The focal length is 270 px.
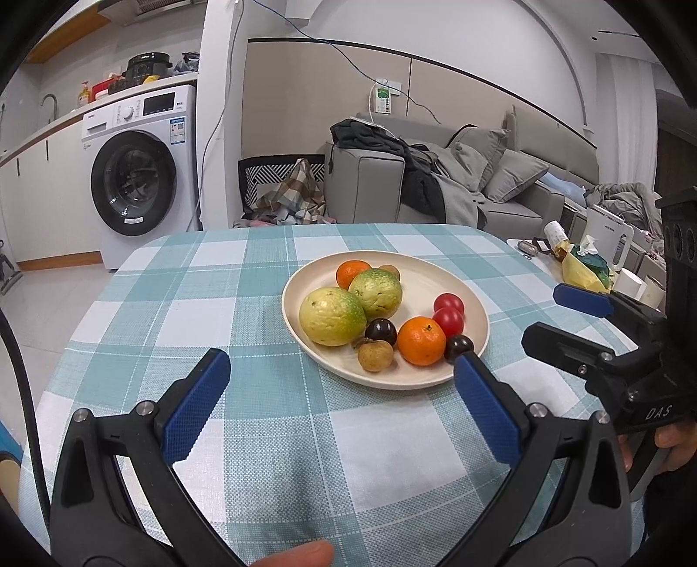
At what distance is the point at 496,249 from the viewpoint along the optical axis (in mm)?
443

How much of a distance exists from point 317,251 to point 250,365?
0.703ft

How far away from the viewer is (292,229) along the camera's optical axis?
17.47 inches

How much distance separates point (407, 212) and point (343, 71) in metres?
1.010

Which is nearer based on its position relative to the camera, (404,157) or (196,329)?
(196,329)

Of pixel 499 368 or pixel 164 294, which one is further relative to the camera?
pixel 164 294

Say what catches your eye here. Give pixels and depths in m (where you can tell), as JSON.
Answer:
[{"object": "cream plate", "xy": [477, 305], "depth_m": 0.245}, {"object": "side table", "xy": [549, 267], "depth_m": 0.610}, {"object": "white kettle", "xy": [608, 238]}, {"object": "washing machine", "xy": [140, 175], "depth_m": 0.994}, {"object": "grey sofa", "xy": [367, 185], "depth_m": 0.928}]

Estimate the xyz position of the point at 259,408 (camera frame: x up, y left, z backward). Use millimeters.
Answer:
(-95, 56, -165)

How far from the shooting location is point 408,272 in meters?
0.318

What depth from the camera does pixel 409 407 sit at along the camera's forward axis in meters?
0.174

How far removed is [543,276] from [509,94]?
2.000 metres

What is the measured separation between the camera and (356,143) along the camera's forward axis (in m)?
0.976

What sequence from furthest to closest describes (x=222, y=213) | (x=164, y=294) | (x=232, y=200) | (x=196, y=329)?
1. (x=232, y=200)
2. (x=222, y=213)
3. (x=164, y=294)
4. (x=196, y=329)

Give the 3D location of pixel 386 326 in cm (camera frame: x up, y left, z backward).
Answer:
(-4.3, -3.7, -21.0)

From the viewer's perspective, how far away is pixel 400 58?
4.106 feet

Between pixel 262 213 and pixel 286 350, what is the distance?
56.93 inches

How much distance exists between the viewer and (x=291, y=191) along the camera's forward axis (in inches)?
56.72

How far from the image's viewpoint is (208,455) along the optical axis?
0.413 ft
